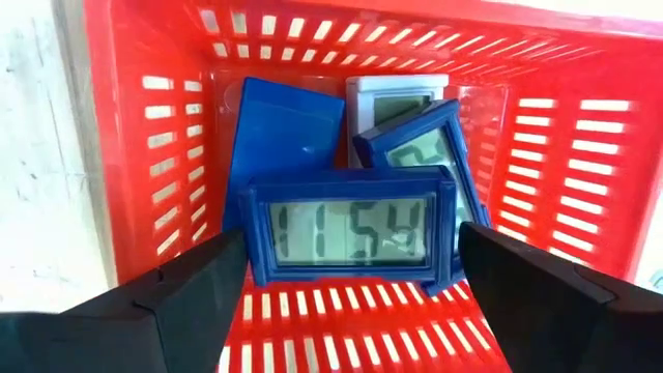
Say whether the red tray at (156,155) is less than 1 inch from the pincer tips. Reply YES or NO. NO.
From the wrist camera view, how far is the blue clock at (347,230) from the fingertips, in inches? 0.4
